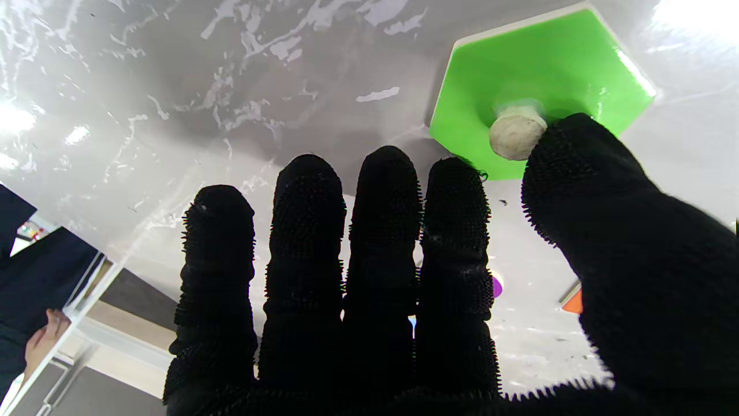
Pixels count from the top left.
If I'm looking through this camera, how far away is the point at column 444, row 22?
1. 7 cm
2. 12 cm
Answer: 1
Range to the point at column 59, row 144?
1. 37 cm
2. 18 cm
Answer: 2
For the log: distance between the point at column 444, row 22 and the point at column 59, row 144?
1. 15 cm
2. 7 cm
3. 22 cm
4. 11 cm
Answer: 3
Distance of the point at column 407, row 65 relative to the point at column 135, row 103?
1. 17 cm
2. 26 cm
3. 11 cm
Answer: 3
